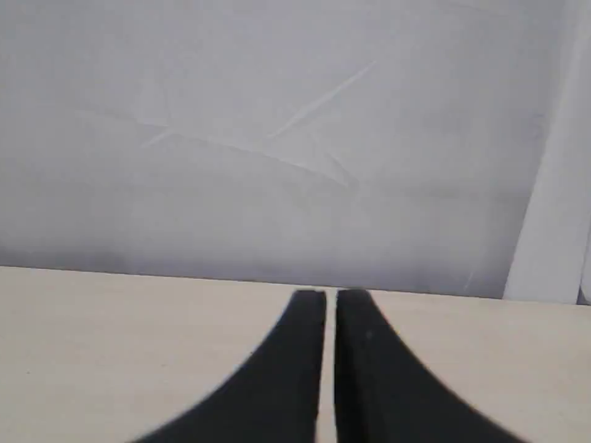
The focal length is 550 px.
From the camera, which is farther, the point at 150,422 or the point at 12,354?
the point at 12,354

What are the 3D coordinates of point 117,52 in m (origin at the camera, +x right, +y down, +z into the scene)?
(-0.220, -0.210, 0.695)

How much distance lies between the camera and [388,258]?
760mm

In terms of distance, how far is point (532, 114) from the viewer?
68.6 centimetres

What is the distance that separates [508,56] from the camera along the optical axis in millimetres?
666

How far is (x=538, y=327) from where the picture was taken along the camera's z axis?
0.66 meters

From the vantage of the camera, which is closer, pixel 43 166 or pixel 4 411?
pixel 4 411

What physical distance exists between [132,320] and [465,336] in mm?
366

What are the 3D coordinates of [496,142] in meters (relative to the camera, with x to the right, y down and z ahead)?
(0.260, -0.102, 0.701)

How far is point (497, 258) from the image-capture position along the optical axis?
0.75 meters

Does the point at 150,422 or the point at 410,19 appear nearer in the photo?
the point at 150,422

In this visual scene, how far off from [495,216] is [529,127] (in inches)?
4.91

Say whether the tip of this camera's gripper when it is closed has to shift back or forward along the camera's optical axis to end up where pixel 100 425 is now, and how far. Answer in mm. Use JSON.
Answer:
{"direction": "forward", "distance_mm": 322}

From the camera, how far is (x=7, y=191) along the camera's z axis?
762 millimetres

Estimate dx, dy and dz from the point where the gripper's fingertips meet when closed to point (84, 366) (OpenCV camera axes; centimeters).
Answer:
(-20.0, 10.8, 39.7)

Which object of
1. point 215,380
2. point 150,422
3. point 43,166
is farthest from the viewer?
point 43,166

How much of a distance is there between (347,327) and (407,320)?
0.57 metres

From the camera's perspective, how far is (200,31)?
0.68m

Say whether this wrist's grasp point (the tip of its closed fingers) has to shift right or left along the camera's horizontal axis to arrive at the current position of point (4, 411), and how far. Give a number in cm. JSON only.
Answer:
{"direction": "left", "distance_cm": 23.7}

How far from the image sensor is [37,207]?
76.7cm

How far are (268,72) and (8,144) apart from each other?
0.35 meters

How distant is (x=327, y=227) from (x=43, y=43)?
0.43m

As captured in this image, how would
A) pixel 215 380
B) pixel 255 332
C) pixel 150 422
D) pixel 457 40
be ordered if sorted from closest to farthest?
pixel 150 422, pixel 215 380, pixel 255 332, pixel 457 40

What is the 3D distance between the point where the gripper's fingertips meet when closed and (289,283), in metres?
0.66

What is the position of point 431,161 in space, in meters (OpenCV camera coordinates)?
(0.179, -0.079, 0.715)

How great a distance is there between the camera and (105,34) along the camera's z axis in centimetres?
68.8

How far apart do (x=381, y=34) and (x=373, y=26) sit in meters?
0.01
